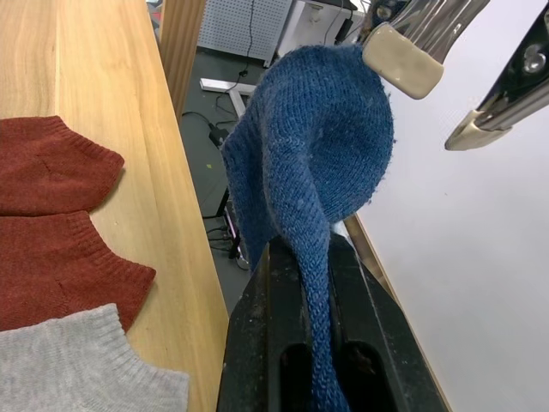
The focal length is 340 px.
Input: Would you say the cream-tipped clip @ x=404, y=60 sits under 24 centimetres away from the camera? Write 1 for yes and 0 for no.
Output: 1
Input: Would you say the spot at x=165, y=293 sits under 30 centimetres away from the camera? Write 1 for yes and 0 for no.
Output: 1
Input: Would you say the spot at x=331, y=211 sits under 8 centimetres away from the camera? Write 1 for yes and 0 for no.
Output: 0
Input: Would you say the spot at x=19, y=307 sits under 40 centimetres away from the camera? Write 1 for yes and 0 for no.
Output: 1
